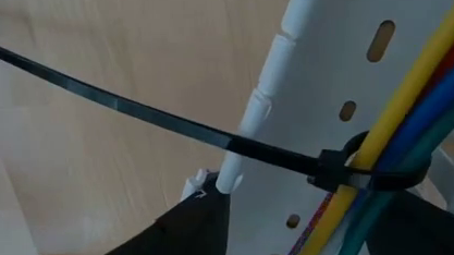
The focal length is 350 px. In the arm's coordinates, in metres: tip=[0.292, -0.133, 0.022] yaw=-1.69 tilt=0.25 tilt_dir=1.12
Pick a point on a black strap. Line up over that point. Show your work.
Black strap: pixel (292, 160)
Going straight down, the gripper lands at: (303, 159)
Error right in the picture ≈ 0.003 m
Error up in the picture ≈ 0.018 m
Picture right, in the arm's axes = (cos(yaw), sin(yaw)) = (cos(-1.69), sin(-1.69)) = (-0.119, -0.993)
Picture up, in the arm's axes = (-sin(yaw), cos(yaw)) = (0.993, -0.119)
Move = error right * picture right + error up * picture up = 0.003 * (-0.119, -0.993) + 0.018 * (0.993, -0.119) = (0.018, -0.005) m
Target = tip + move = (0.292, -0.133) + (0.018, -0.005) = (0.310, -0.138) m
Length of the move = sqrt(0.018^2 + (-0.005)^2) = 0.019 m
Lined up before moving (within 0.02 m)? 0.019 < 0.02, so yes
